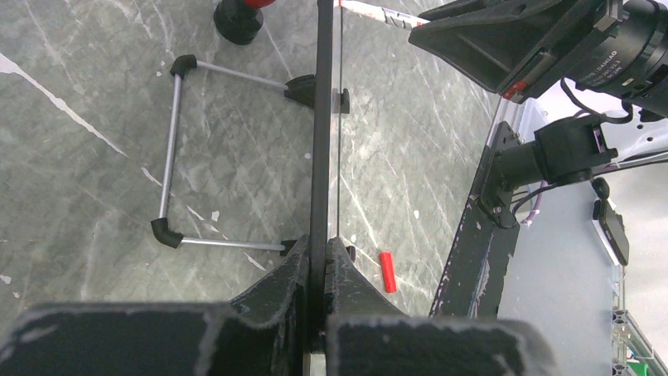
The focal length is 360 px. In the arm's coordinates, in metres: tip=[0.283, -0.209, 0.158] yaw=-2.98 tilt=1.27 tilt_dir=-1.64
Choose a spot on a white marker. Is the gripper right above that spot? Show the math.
White marker: at (404, 21)
Spot straight below the gripper: (208, 273)
Error right in the picture ≈ 0.084 m
Error up in the picture ≈ 0.182 m
Picture right, in the arm's axes = (cos(yaw), sin(yaw)) = (cos(-2.98), sin(-2.98)) = (-0.987, -0.161)
Picture up, in the arm's axes = (-sin(yaw), cos(yaw)) = (0.161, -0.987)
Move = error right × picture right + error up × picture up = 0.084 × (-0.987, -0.161) + 0.182 × (0.161, -0.987) = (-0.054, -0.193) m
Goal = tip + move = (0.283, -0.209) + (-0.054, -0.193) = (0.229, -0.402) m
Distance to move = √((-0.054)² + (-0.193)²) = 0.200 m
Lined up (within 0.02 m)? 0.200 ≥ 0.02, so no
